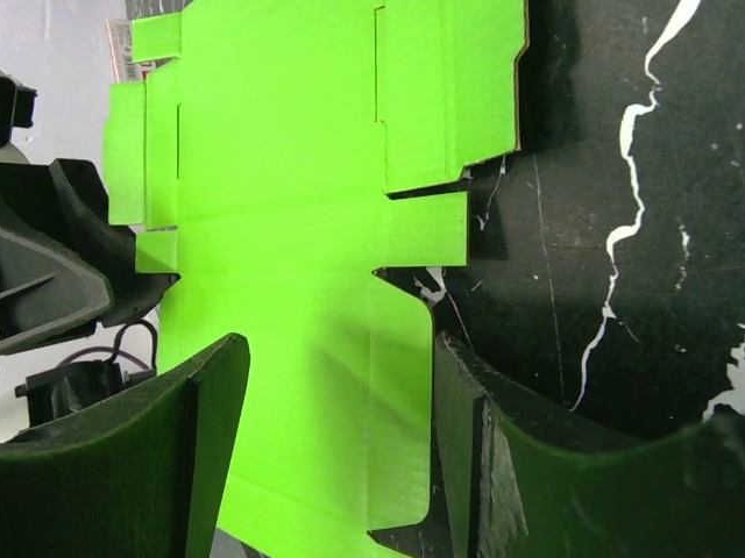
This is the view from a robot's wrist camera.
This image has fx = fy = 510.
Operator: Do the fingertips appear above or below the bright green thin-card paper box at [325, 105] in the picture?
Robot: Below.
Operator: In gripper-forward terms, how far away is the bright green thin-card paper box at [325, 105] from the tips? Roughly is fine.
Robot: 3 in forward.
